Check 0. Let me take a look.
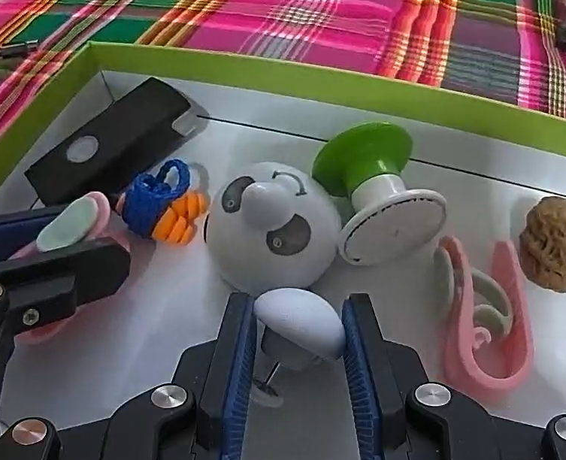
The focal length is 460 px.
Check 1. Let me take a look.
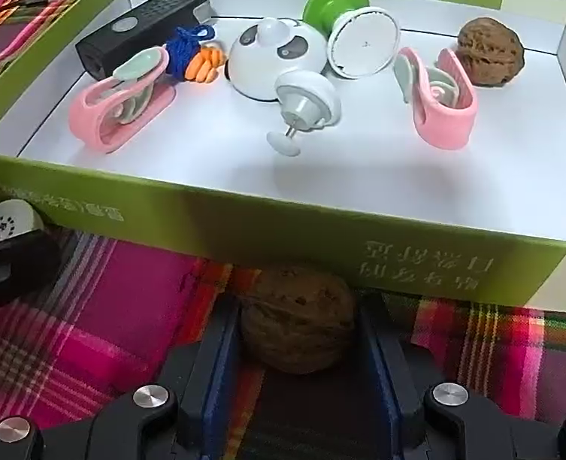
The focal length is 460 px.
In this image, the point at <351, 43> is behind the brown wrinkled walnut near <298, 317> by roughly 6.0 centimeters.
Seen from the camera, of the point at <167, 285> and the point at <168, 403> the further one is the point at <167, 285>.
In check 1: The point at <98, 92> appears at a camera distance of 16.9 centimeters.
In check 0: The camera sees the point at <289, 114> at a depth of 16.7 centimeters.
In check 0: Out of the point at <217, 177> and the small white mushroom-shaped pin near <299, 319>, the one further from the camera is the point at <217, 177>.
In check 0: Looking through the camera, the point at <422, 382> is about 8.7 centimeters away.
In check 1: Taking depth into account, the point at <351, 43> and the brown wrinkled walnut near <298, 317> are 11.5 centimeters apart.
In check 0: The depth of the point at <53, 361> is 13.4 centimeters.
